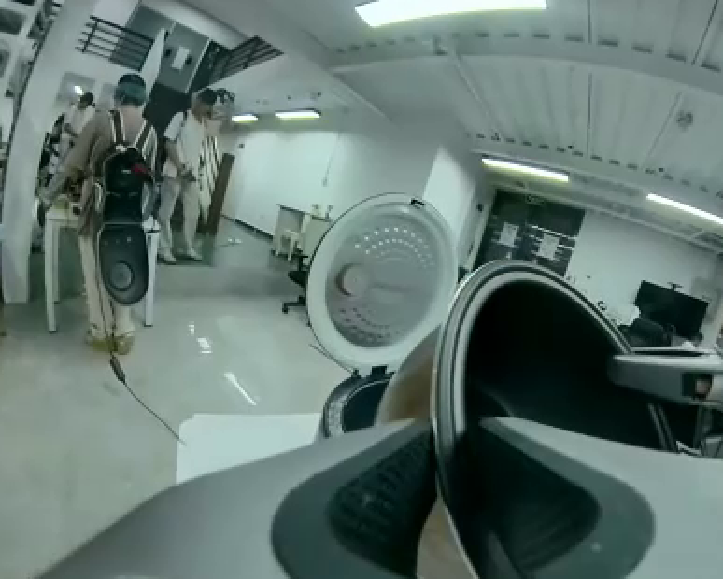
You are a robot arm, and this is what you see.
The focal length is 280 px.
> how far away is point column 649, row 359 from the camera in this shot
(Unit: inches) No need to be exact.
5 in.
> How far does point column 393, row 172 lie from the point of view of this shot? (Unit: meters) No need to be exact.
3.63 m.
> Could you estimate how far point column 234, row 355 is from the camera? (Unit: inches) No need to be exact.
83 in.
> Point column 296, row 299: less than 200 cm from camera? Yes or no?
No.
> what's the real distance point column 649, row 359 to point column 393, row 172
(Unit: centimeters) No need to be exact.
386 cm.
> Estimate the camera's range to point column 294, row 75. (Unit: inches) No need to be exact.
141 in.
